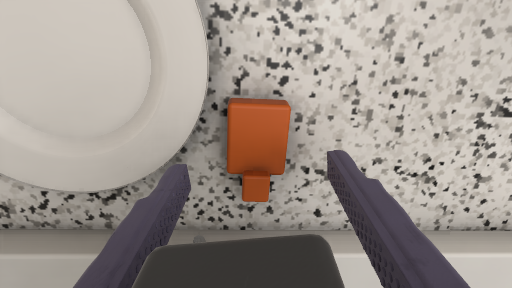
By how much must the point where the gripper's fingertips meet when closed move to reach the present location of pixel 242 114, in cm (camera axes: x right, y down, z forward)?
(-0.9, -3.4, 0.9)

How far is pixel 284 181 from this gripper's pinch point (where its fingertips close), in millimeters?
56

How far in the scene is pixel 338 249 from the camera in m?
0.216

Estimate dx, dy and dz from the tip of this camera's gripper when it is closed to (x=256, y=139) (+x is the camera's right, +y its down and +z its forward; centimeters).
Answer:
(-0.1, -1.8, 1.6)

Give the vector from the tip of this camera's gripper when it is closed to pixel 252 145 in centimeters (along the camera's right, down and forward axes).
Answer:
(-0.3, -1.4, 1.8)

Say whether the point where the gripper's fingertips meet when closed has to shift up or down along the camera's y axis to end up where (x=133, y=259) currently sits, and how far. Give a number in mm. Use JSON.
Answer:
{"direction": "down", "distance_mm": 23}

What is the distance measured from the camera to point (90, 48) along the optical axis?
0.170 metres

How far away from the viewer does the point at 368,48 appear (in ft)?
0.602

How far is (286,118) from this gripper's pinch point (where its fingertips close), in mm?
38

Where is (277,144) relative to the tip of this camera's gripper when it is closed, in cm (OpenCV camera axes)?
(1.3, -1.5, 1.9)

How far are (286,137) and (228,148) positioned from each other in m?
0.038

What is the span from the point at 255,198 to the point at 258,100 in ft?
0.212

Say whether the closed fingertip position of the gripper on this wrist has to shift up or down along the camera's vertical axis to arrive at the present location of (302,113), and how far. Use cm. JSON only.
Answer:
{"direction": "up", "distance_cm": 3.7}

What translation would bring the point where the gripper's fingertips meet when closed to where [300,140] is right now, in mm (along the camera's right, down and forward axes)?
(31, -18, 38)

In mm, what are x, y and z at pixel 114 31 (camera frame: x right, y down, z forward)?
(-83, -66, 167)

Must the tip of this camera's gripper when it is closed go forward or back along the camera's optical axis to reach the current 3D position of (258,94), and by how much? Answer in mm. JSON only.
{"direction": "forward", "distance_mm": 23}

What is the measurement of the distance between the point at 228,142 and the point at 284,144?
0.037m

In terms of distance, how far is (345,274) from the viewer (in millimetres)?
218

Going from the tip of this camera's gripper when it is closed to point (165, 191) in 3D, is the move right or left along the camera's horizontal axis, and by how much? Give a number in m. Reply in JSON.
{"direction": "left", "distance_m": 0.044}

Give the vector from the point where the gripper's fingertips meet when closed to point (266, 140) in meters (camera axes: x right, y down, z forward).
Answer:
(0.006, -0.018, 0.017)
